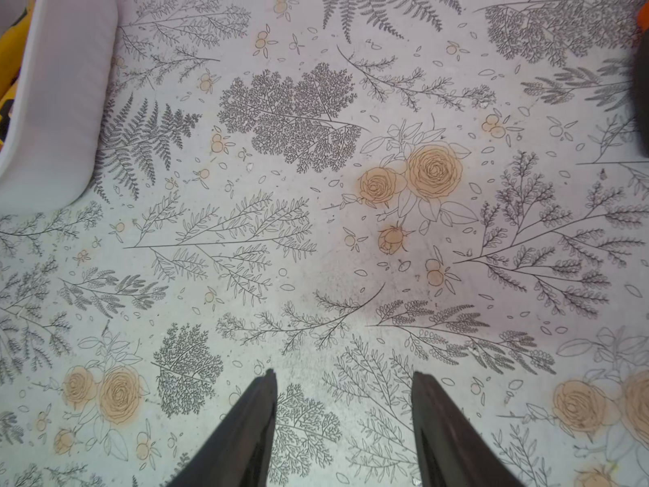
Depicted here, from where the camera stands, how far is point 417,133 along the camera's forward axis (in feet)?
0.660

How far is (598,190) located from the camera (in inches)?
6.60

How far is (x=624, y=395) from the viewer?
15.0cm

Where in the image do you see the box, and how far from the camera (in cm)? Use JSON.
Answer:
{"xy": [62, 105], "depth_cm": 22.5}

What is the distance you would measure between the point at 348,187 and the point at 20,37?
0.965 feet

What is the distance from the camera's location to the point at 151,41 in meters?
0.275

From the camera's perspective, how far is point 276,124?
23.0 cm

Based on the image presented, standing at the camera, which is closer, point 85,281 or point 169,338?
point 169,338

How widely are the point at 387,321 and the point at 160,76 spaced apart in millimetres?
292

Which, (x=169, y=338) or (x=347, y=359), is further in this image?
(x=169, y=338)

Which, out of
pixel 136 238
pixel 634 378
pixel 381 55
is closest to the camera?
pixel 634 378

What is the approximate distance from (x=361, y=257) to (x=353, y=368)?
71 mm

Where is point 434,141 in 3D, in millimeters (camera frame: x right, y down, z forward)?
(82, -71, 197)

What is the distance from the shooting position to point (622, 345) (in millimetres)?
153

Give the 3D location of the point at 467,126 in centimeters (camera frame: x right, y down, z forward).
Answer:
(10.5, -8.0, 19.3)

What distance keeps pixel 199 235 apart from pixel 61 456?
0.634 ft

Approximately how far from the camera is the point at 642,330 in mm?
152

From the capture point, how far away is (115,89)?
0.276m
